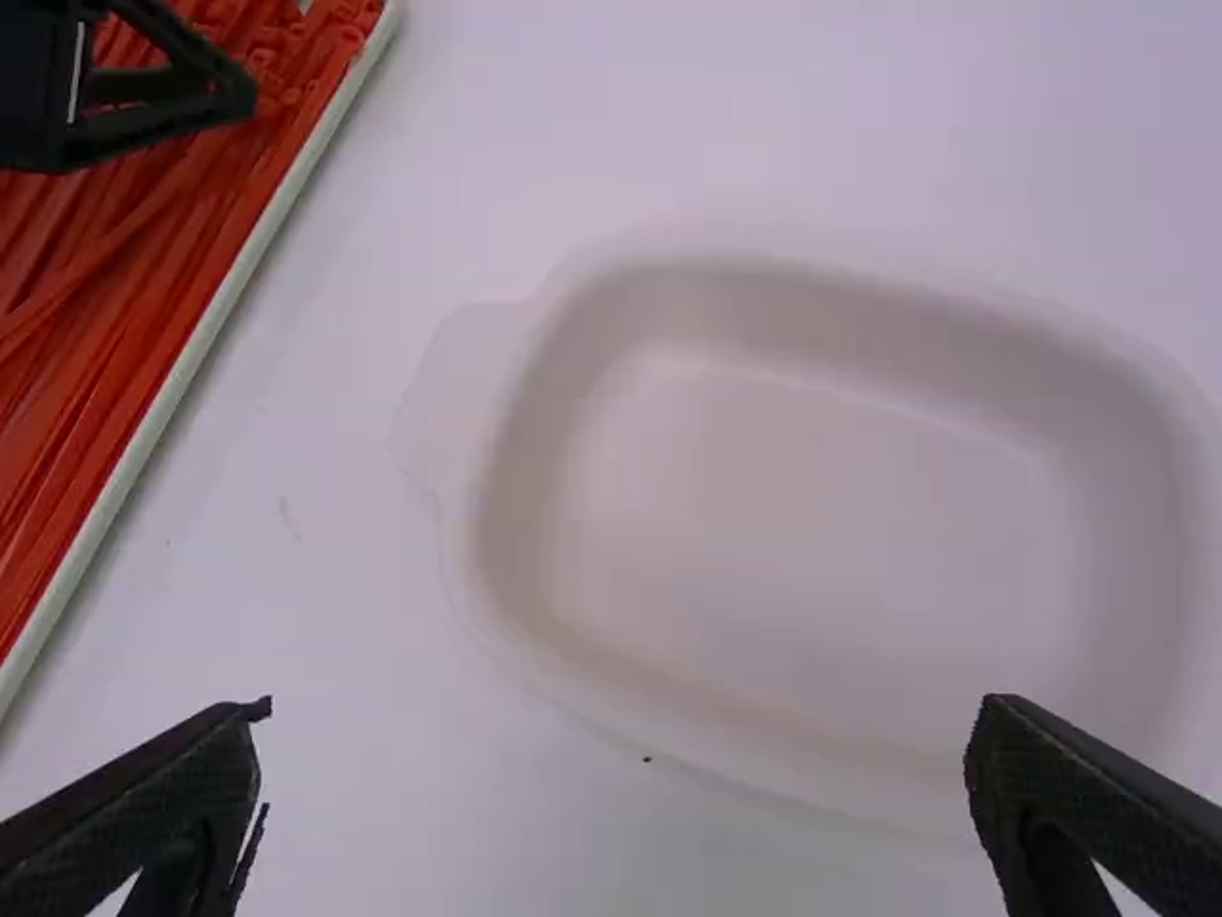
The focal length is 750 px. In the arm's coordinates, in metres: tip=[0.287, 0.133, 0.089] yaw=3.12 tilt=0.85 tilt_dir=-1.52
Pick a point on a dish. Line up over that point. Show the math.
Dish: at (820, 499)
Going straight down, the gripper lands at: (653, 759)
Offset right in the picture ≈ 0.052 m
Offset up in the picture ≈ 0.076 m
Picture right, in the arm's axes = (cos(yaw), sin(yaw)) = (cos(3.12), sin(3.12)) = (-1.000, 0.022)
Picture up, in the arm's axes = (-sin(yaw), cos(yaw)) = (-0.022, -1.000)
Move = offset right * picture right + offset up * picture up = 0.052 * (-1.000, 0.022) + 0.076 * (-0.022, -1.000) = (-0.054, -0.075) m
Target = tip + move = (0.287, 0.133) + (-0.054, -0.075) = (0.233, 0.058) m
Length of the move = sqrt((-0.054)^2 + (-0.075)^2) = 0.092 m
Lined up already (within 0.02 m)? 0.092 >= 0.02, so no
